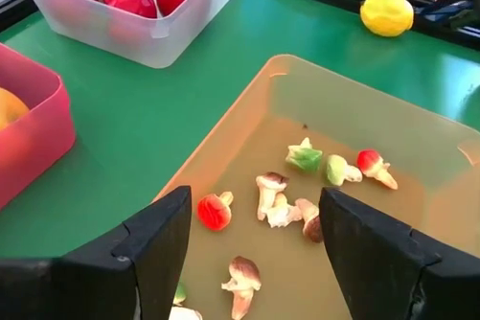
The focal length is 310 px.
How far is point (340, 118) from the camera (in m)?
0.290
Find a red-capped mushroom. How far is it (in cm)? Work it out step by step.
Location: (372, 166)
Edges: (360, 152), (396, 189)
Size in pixels = √((396 - 360)² + (189 - 152)²) = 52 px
Actual size ≈ 4.5 cm
Depth = focal length × actual size / size in pixels = 310 × 4.5 / 52 = 26.8 cm
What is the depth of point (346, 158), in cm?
29.7
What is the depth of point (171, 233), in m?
0.088
